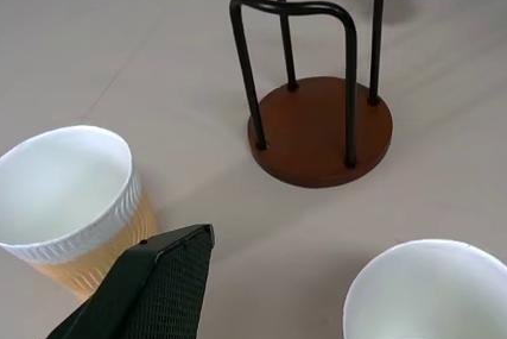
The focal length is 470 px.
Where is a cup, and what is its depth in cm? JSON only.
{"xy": [63, 202], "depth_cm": 24.8}
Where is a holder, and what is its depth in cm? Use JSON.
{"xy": [303, 113], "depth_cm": 34.5}
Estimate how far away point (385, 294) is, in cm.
20.2
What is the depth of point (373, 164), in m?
0.32
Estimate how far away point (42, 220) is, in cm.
23.8
